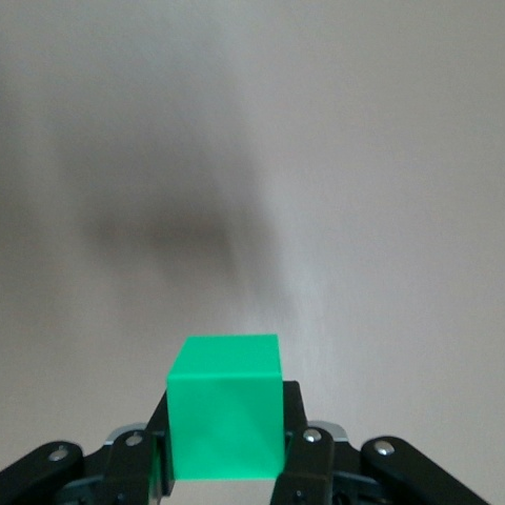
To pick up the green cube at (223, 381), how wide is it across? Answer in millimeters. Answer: Somewhere near 35 mm.
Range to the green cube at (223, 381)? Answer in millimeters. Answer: Maybe 124 mm.
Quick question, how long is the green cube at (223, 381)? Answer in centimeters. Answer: Estimated 5 cm.
